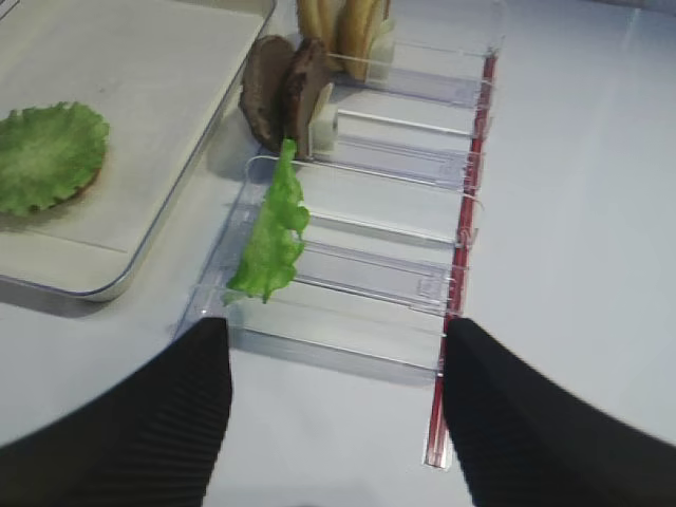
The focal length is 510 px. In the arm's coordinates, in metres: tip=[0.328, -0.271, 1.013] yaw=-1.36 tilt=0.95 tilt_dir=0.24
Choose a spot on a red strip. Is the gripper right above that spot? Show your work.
Red strip: pixel (437, 435)
Going straight down, the gripper lands at: (351, 479)
Error right in the image ≈ 0.053 m
Error up in the image ≈ 0.024 m
Image right, in the arm's axes = (cos(yaw), sin(yaw)) = (cos(-1.36), sin(-1.36)) = (0.209, -0.978)
Image up, in the arm's axes = (-sin(yaw), cos(yaw)) = (0.978, 0.209)
Move = error right * image right + error up * image up = 0.053 * (0.209, -0.978) + 0.024 * (0.978, 0.209) = (0.035, -0.047) m
Target = tip + move = (0.328, -0.271) + (0.035, -0.047) = (0.363, -0.318) m
Length of the move = sqrt(0.035^2 + (-0.047)^2) = 0.059 m
Lined up (within 0.02 m)? 0.059 >= 0.02, so no
